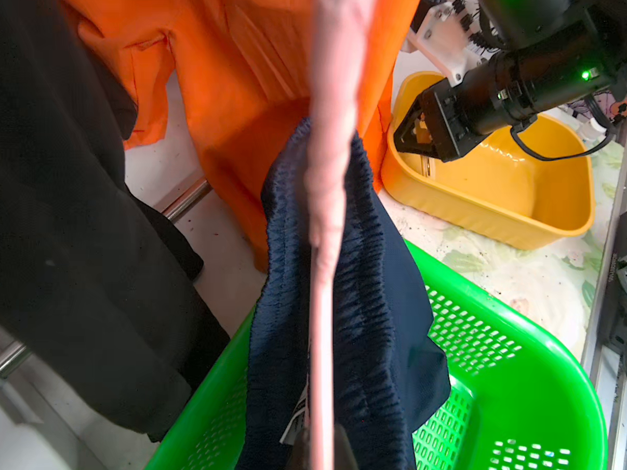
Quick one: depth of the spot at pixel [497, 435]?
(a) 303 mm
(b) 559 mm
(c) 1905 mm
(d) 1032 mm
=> a
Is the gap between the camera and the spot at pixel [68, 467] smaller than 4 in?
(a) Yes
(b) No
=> b
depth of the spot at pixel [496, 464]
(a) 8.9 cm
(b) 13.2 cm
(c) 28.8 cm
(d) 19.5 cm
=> c
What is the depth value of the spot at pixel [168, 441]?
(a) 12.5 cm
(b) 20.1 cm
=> b
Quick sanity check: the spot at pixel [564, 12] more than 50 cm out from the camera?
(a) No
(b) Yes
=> a
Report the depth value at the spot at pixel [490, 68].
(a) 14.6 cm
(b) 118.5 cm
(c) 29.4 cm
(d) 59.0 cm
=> c
